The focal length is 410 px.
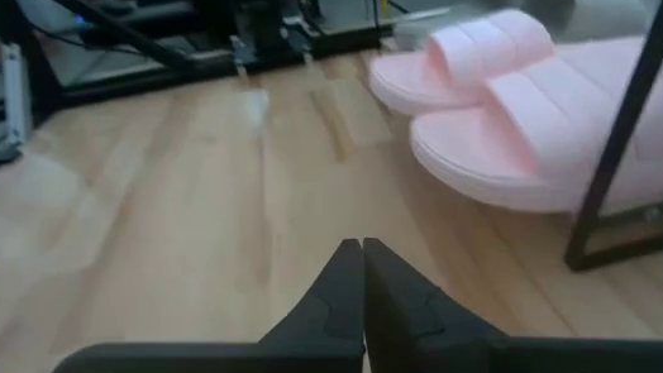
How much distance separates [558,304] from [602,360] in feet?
0.759

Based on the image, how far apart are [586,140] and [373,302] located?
7.59 inches

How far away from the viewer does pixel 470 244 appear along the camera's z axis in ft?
0.930

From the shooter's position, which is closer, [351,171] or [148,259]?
[148,259]

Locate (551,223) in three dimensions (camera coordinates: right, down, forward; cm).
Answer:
(15.4, 2.6, 28.9)

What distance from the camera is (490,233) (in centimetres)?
28.9

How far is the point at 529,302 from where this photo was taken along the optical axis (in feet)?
0.782

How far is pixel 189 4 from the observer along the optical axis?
94.1 centimetres

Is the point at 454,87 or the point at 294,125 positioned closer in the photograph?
the point at 454,87

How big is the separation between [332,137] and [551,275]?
25.5 cm

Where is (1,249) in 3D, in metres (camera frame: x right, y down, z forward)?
(-0.291, 0.056, 0.355)

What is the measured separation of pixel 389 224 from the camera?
0.313m

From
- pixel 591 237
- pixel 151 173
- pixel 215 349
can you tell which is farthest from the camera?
pixel 151 173

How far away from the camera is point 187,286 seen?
287mm

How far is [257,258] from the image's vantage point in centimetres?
30.0

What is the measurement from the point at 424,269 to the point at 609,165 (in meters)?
0.120

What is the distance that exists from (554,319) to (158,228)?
0.983 ft

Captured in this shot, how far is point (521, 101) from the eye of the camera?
0.799 feet

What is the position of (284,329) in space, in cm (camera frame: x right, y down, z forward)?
(-0.7, 2.1, 6.1)

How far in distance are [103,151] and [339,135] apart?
29.5cm

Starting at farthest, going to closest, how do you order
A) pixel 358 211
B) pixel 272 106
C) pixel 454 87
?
pixel 272 106 → pixel 358 211 → pixel 454 87

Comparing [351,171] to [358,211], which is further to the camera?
[351,171]

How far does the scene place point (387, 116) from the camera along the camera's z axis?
0.462 meters
